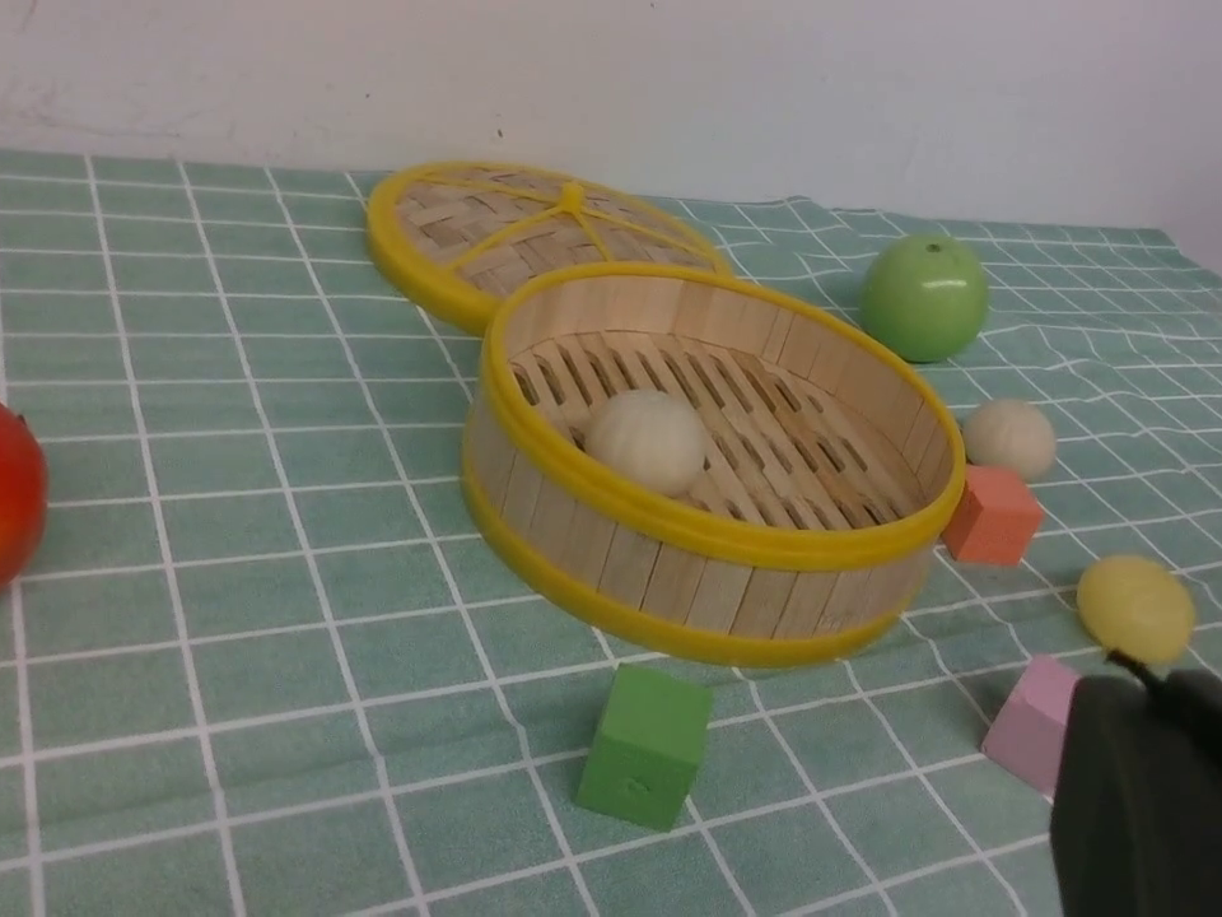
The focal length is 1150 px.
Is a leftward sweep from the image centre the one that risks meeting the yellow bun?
no
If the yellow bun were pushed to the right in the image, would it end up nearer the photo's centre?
no
